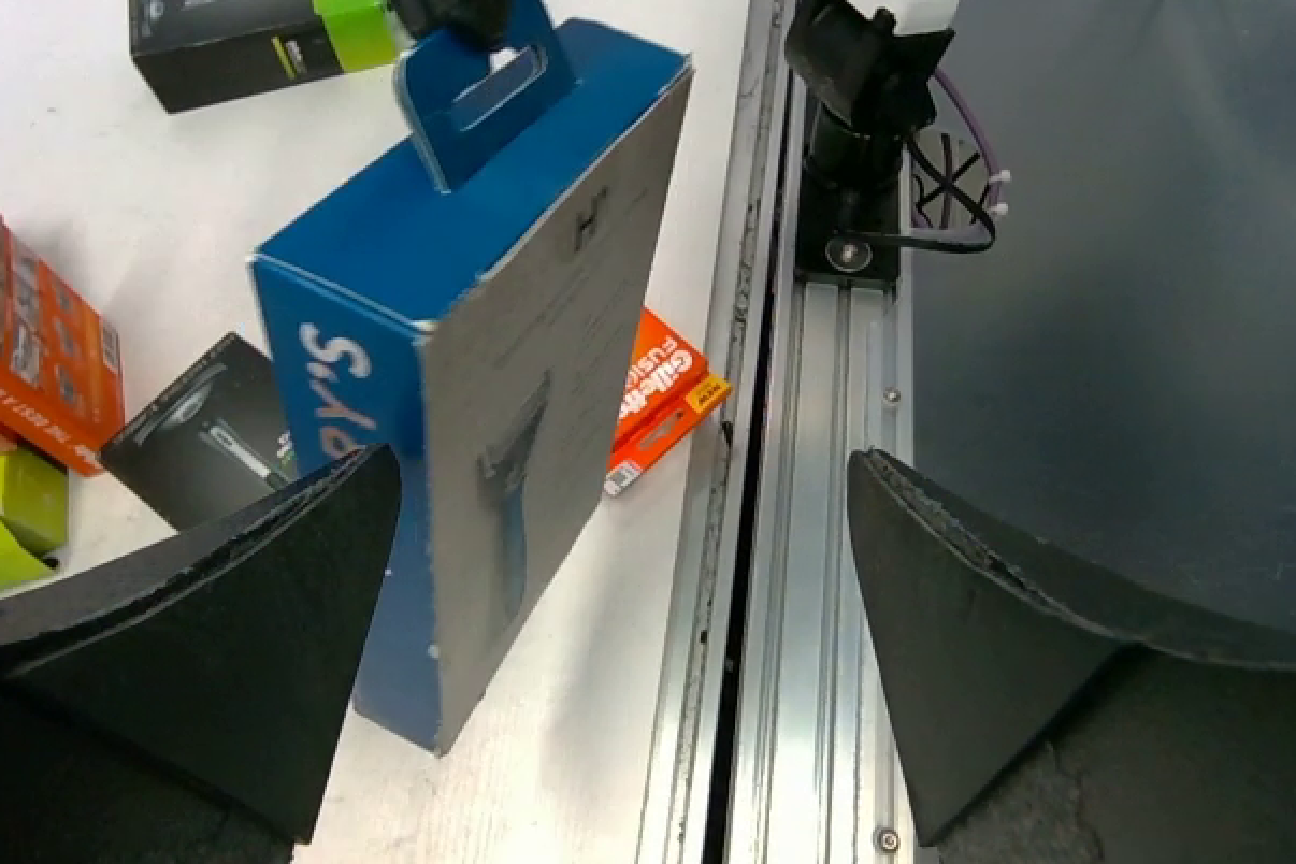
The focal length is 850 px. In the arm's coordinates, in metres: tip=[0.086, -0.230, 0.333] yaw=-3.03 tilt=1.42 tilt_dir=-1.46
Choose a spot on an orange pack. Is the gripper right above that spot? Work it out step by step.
Orange pack: at (44, 355)
Going straight down, the gripper lands at: (652, 725)
Gap right in the image ≈ -0.321 m
Gap up in the image ≈ 0.162 m
Image right, in the arm's axes = (cos(yaw), sin(yaw)) = (cos(-3.03), sin(-3.03)) = (-0.994, -0.111)
Image up, in the arm's axes = (-sin(yaw), cos(yaw)) = (0.111, -0.994)
Move = gap right × image right + gap up × image up = -0.321 × (-0.994, -0.111) + 0.162 × (0.111, -0.994) = (0.337, -0.125) m
New position = tip + move = (0.086, -0.230) + (0.337, -0.125) = (0.423, -0.355) m
Distance to move = √(0.337² + (-0.125)²) = 0.359 m
Lined up (within 0.02 m)? 0.359 ≥ 0.02, so no
